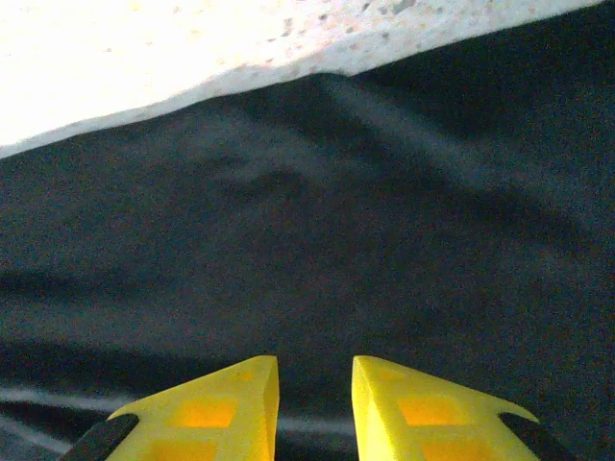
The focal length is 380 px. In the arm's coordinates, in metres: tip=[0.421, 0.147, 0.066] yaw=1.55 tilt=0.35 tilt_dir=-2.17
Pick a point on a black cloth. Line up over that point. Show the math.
Black cloth: pixel (408, 211)
Going straight down, the gripper lands at: (354, 290)
Offset right in the image: about 0.018 m
Offset up in the image: about 0.031 m
Image right, in the arm's axes = (cos(yaw), sin(yaw)) = (cos(1.55), sin(1.55)) = (0.021, 1.000)
Image up, in the arm's axes = (-sin(yaw), cos(yaw)) = (-1.000, 0.021)
Move = offset right * image right + offset up * image up = 0.018 * (0.021, 1.000) + 0.031 * (-1.000, 0.021) = (-0.031, 0.019) m
Goal = tip + move = (0.421, 0.147) + (-0.031, 0.019) = (0.390, 0.166) m
Length of the move = sqrt((-0.031)^2 + 0.019^2) = 0.036 m
Lined up before moving (within 0.02 m)? 0.036 >= 0.02, so no
